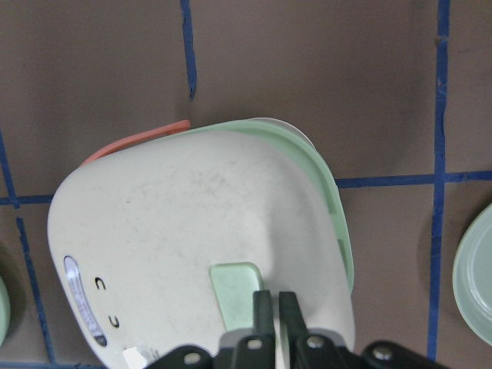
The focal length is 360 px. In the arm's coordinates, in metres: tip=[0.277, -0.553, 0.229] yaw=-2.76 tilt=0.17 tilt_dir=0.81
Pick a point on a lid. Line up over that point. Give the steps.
Lid: pixel (472, 272)
Spot straight below the gripper: (292, 203)
Offset right in the image ~ 0.185 m
Offset up in the image ~ -0.069 m
Image right, in the arm's axes = (cos(yaw), sin(yaw)) = (cos(-2.76), sin(-2.76)) = (-0.928, -0.372)
Image up, in the arm's axes = (-sin(yaw), cos(yaw)) = (0.372, -0.928)
Move = offset right * image right + offset up * image up = 0.185 * (-0.928, -0.372) + (-0.069) * (0.372, -0.928) = (-0.197, -0.005) m
Goal = tip + move = (0.277, -0.553) + (-0.197, -0.005) = (0.080, -0.558) m
Length of the move = sqrt((-0.197)**2 + (-0.005)**2) = 0.197 m
Already lined up (within 0.02 m)? 0.197 >= 0.02, so no
